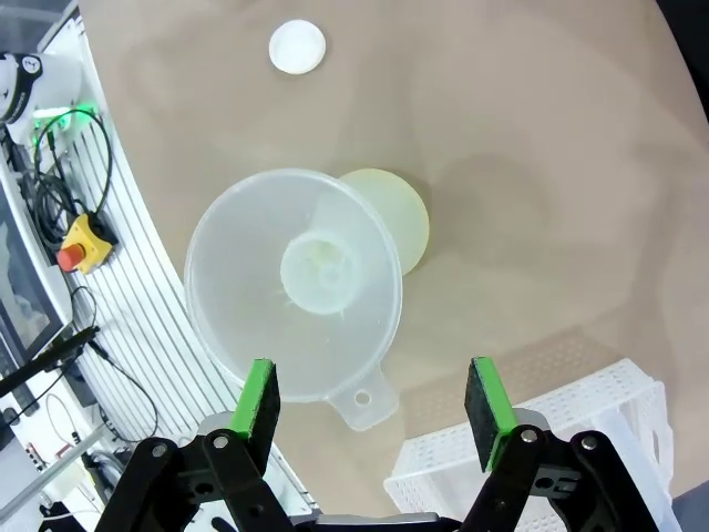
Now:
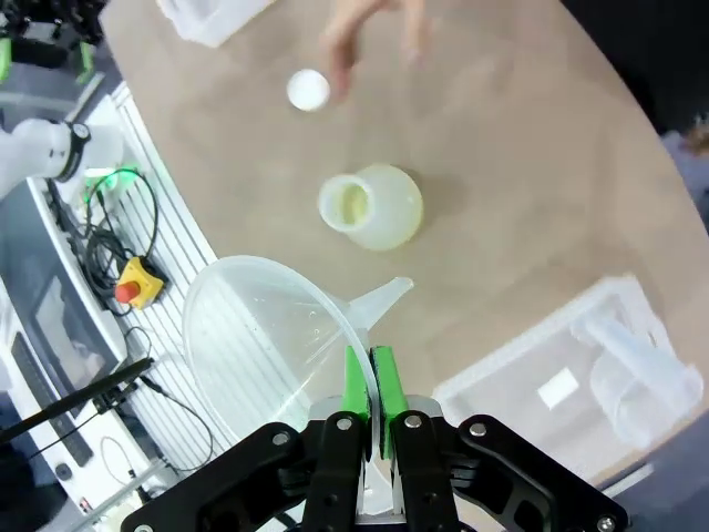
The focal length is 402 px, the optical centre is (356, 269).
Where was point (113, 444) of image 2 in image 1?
[58, 403]
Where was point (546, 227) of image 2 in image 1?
[574, 285]
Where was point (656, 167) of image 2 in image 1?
out of view
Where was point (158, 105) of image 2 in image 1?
[112, 44]
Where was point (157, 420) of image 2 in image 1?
[103, 384]
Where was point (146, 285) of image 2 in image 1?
[92, 250]
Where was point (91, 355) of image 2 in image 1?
[34, 314]
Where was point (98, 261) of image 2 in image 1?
[47, 209]
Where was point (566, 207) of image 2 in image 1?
[604, 265]
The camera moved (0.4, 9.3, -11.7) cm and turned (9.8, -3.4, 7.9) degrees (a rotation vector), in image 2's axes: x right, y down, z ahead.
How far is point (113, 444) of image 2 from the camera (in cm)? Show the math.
In image 1: (58, 403)
Lens distortion: too large to triangulate
Estimated depth ≈ 81.5 cm
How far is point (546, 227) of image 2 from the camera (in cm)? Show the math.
In image 1: (574, 285)
Lens distortion: too large to triangulate
Estimated depth ≈ 44.7 cm
